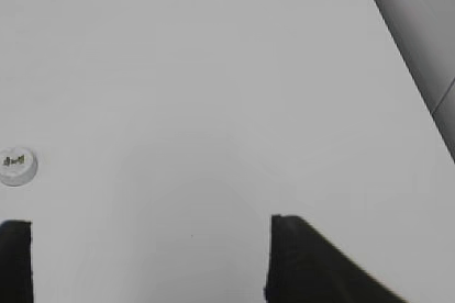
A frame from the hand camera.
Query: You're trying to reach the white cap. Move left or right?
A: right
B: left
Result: B
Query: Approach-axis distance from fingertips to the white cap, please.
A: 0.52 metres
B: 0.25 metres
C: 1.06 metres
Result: B
